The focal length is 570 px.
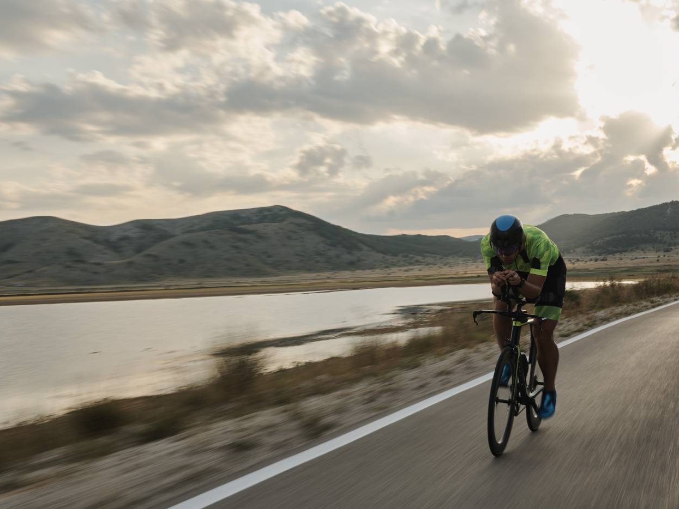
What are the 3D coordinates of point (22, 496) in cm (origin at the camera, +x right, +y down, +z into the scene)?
(-235, 180, 428)

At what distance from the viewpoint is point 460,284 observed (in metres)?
73.7

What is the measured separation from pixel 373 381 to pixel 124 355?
13477 millimetres

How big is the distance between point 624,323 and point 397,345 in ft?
19.9

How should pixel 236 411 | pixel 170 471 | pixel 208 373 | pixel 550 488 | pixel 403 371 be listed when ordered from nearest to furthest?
pixel 550 488, pixel 170 471, pixel 236 411, pixel 403 371, pixel 208 373

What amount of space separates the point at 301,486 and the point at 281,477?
270mm

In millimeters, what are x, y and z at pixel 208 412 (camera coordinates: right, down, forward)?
(-1826, 2197, 7959)

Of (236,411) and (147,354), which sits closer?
(236,411)

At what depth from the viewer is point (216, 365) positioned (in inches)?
454

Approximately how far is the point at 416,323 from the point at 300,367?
14.6 meters

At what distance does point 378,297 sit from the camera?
169ft

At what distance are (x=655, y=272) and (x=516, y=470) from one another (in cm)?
7839

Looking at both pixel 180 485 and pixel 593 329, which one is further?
pixel 593 329

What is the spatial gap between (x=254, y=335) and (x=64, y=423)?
13253 mm

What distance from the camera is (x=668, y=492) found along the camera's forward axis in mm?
3706

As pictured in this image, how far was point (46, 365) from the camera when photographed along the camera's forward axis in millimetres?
18107

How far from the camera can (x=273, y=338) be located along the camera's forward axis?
918 inches

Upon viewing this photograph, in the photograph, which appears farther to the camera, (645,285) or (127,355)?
(645,285)

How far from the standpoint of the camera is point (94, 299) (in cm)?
6758

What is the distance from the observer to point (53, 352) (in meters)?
21.4

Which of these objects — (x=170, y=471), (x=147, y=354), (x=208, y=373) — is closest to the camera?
(x=170, y=471)

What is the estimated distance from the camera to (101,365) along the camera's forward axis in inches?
693

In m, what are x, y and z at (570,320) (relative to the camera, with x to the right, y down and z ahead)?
(7.27, 2.07, 17.81)
